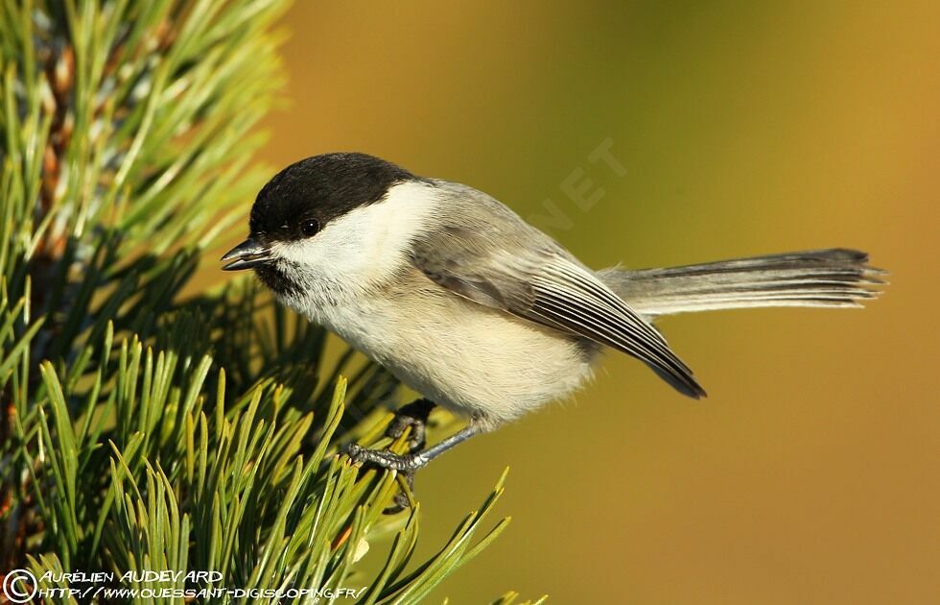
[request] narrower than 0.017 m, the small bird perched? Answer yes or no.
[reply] no
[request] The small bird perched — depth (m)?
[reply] 0.230 m
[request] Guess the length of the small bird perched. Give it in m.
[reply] 0.116 m
